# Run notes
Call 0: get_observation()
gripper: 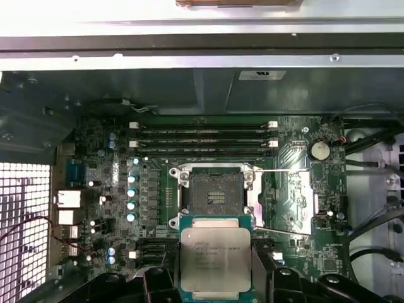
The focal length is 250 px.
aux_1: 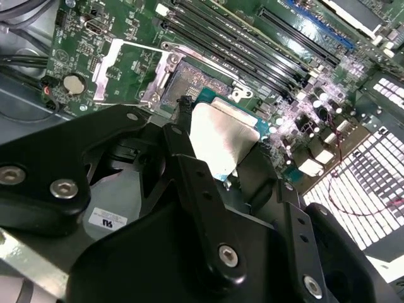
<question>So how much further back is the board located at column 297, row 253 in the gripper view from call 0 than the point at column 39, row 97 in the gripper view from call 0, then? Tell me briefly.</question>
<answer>Roughly 89 mm farther from the camera.</answer>
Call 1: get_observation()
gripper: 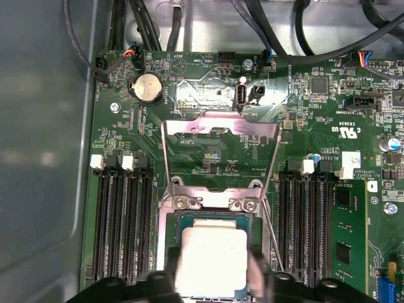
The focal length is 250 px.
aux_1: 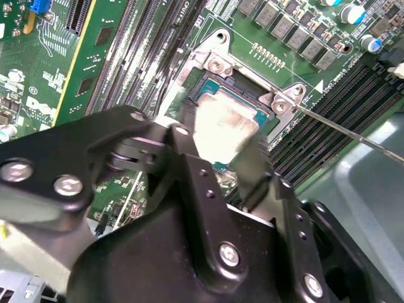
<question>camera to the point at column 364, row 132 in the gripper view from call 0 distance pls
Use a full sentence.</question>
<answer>The point at column 364, row 132 in the gripper view from call 0 sits about 292 mm away.</answer>
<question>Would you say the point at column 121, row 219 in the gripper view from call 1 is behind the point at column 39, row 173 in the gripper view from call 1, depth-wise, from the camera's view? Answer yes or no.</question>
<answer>yes</answer>
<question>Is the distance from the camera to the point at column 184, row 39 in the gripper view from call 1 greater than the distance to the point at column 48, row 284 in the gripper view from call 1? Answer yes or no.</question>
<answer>yes</answer>
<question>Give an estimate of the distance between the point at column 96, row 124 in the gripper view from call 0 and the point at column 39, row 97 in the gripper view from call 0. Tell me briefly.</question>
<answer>Approximately 104 mm.</answer>
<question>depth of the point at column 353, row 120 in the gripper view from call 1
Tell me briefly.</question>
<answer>The depth is 177 mm.</answer>
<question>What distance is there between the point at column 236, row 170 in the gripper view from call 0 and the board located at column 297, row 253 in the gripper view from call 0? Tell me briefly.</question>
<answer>Best guess: 110 mm.</answer>
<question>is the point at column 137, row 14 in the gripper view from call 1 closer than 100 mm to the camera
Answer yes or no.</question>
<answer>no</answer>
